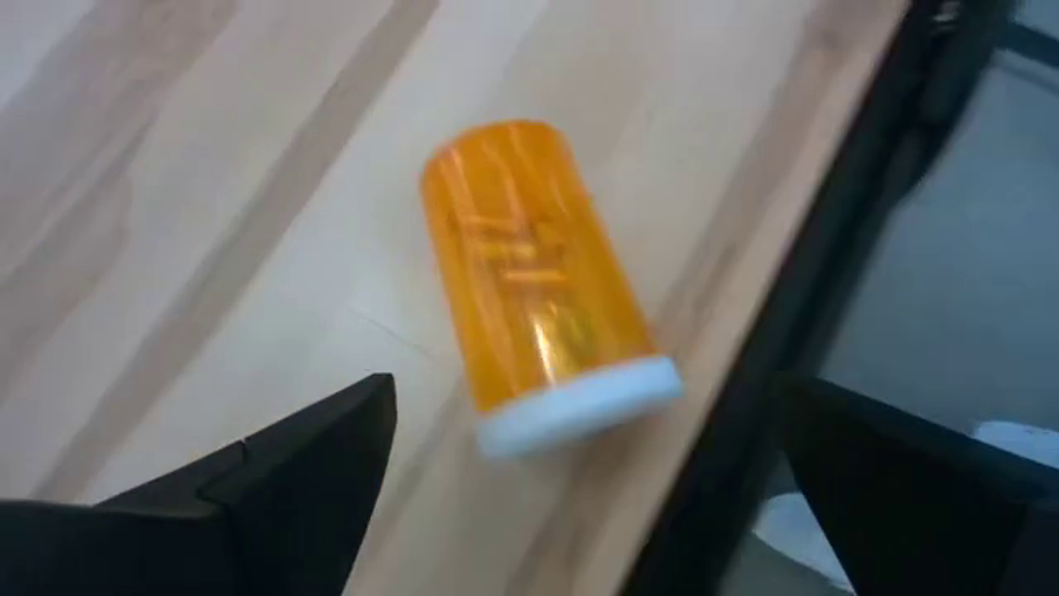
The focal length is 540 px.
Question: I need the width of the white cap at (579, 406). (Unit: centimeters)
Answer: Roughly 1.1 cm

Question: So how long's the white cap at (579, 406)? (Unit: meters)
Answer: Roughly 0.041 m

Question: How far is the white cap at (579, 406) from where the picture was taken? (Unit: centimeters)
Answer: Roughly 9.8 cm

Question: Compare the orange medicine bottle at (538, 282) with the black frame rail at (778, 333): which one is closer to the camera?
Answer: The orange medicine bottle

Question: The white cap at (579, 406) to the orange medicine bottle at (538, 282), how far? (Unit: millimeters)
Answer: Roughly 26 mm

